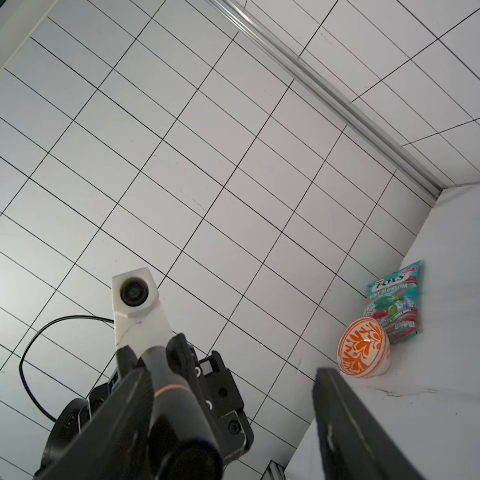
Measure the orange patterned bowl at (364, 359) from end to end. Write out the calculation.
True size: about 11.1 cm
Opposite edges: (337, 347), (390, 347)
Size in pixels = 390 - 337 = 53 px
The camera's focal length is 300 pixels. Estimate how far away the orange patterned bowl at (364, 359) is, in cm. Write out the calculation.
Depth = focal length * true size / size in pixels = 300 * 11.1 / 53 = 62.8 cm
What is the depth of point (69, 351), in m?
0.616
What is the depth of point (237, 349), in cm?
68.1
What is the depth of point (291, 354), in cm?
70.2
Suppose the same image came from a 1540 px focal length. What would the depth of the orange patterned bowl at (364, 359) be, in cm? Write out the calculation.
Depth = focal length * true size / size in pixels = 1540 * 11.1 / 53 = 322.5 cm
